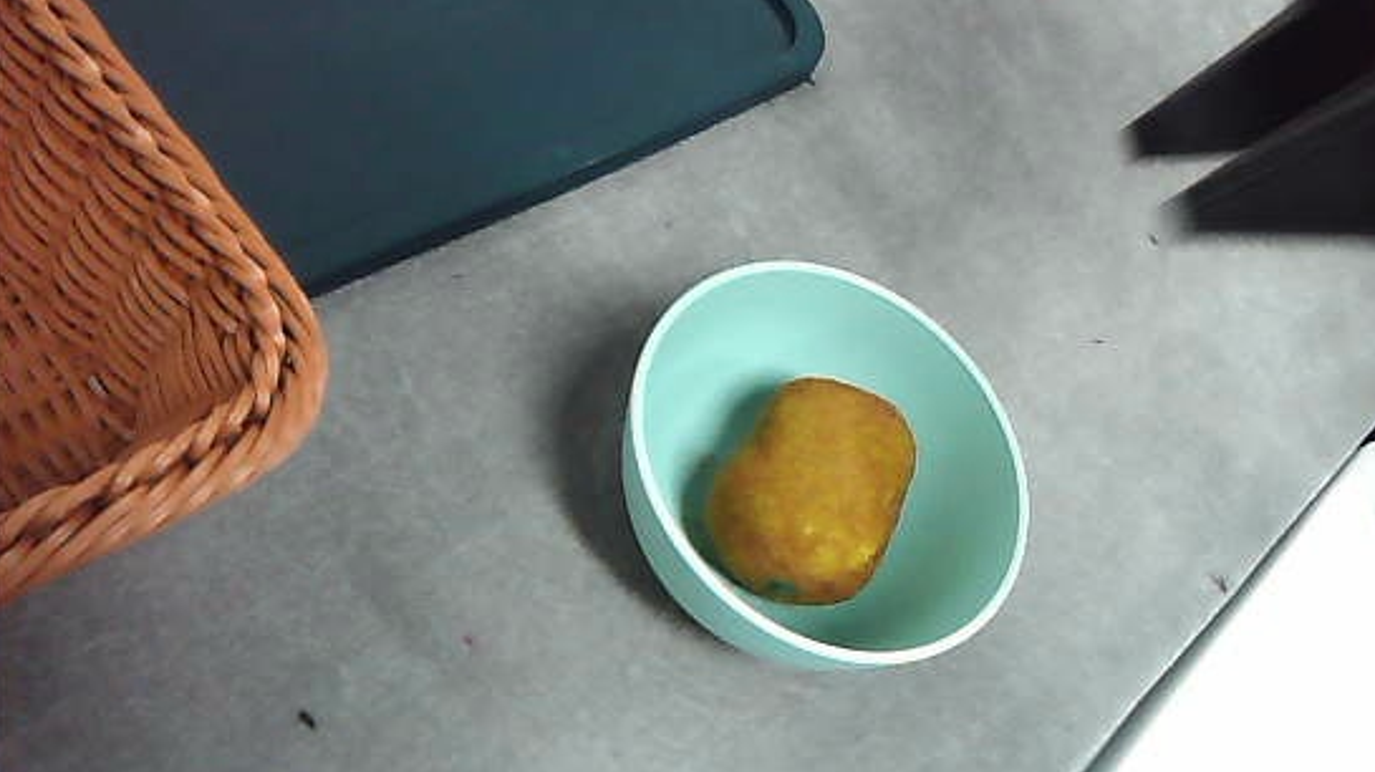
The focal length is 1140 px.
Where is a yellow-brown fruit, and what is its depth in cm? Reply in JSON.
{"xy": [813, 485], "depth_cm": 31.4}
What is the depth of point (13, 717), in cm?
25.1
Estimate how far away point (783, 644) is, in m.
0.287
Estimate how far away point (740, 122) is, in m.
0.417
